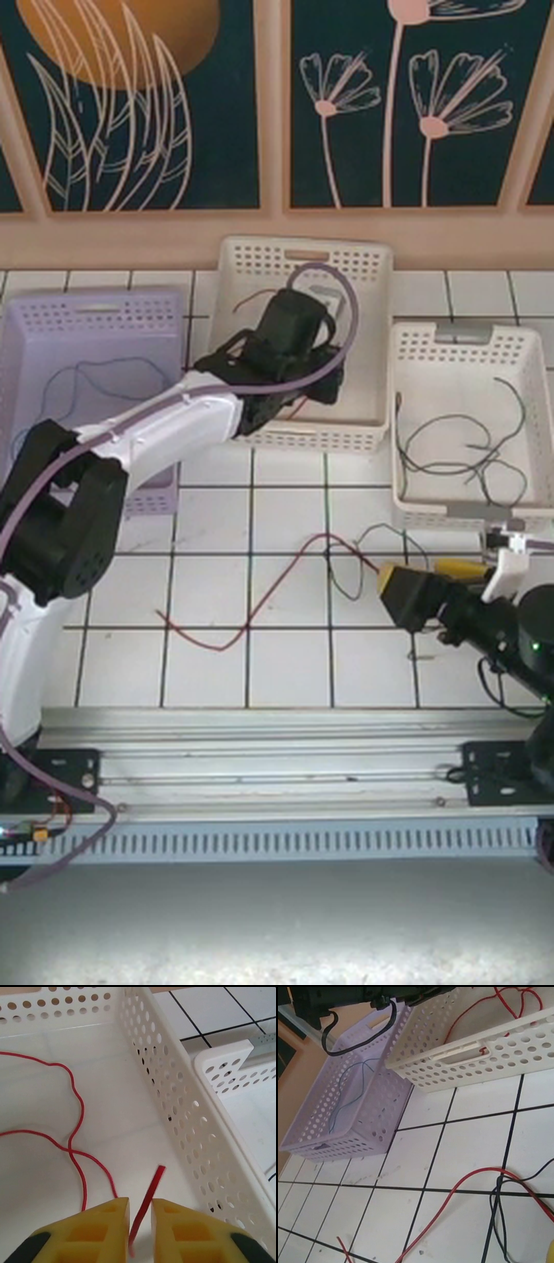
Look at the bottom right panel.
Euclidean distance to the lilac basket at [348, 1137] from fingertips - 34 centimetres.
